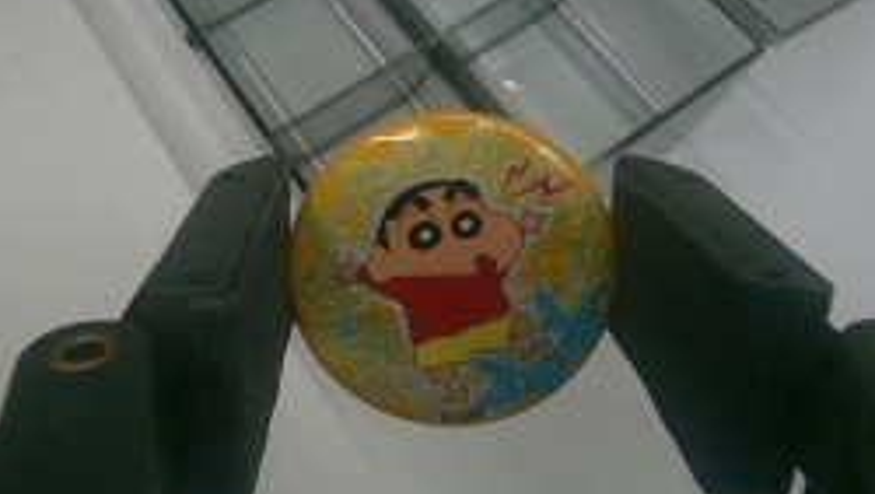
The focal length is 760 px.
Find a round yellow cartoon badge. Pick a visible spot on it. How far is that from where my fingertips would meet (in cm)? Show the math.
Where the fingertips would meet: at (430, 208), depth ≈ 11.2 cm
Round yellow cartoon badge: at (449, 247), depth ≈ 8.3 cm
Forward = object depth − fingertip depth = 8.3 − 11.2 = -2.9 cm
Right of the fingertips ≈ 0.0 cm
Down from the fingertips ≈ 0.2 cm
Distance = √(forward² + right² + down²) = √((-2.9)² + 0.0² + 0.2²) = 2.9 cm
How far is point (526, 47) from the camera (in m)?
0.249
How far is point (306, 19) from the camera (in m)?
0.254
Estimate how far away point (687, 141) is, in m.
0.237
